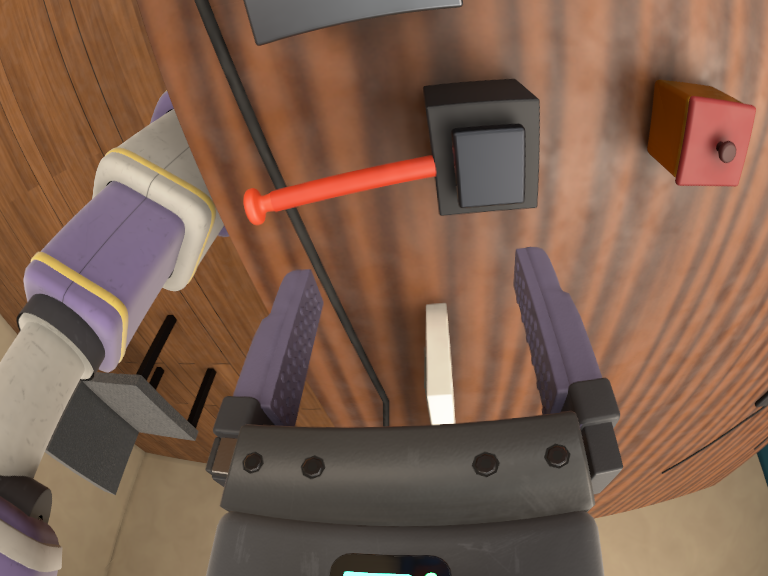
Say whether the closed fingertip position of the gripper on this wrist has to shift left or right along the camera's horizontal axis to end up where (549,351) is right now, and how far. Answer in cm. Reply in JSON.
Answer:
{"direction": "right", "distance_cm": 3.0}

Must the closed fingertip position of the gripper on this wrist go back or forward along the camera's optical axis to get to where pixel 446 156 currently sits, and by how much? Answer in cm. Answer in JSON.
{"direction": "forward", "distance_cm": 12.9}

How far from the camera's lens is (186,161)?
19.26 inches

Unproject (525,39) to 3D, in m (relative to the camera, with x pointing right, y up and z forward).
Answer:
(0.115, 0.202, 0.249)

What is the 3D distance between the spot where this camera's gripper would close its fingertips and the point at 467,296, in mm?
330

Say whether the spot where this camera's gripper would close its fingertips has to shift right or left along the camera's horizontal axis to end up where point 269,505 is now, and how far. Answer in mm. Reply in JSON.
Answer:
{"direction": "left", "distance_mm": 31}

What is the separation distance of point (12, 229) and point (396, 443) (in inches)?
98.00

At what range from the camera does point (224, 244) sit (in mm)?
1408

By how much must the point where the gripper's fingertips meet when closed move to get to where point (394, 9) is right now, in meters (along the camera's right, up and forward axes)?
(-0.006, 0.121, 0.009)

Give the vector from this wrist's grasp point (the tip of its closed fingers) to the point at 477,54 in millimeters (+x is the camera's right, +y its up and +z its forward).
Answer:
(66, 186, 134)

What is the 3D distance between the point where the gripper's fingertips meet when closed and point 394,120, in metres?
0.229

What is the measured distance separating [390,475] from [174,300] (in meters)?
1.892

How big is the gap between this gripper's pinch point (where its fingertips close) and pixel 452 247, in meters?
0.280

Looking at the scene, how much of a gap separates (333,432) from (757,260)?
2.059ft

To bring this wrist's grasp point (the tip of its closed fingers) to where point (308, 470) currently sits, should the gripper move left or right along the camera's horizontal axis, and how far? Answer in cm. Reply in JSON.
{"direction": "left", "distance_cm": 2.4}

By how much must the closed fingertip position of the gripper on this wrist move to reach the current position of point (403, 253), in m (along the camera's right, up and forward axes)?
(0.011, 0.033, 0.280)

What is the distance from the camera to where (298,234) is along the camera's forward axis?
392 millimetres

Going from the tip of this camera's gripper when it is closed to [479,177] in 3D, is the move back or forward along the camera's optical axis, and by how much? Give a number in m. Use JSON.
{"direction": "forward", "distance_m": 0.121}

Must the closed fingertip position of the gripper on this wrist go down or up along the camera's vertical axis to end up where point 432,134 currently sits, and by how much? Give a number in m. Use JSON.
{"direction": "up", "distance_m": 0.103}

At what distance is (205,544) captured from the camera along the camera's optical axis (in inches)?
105.46
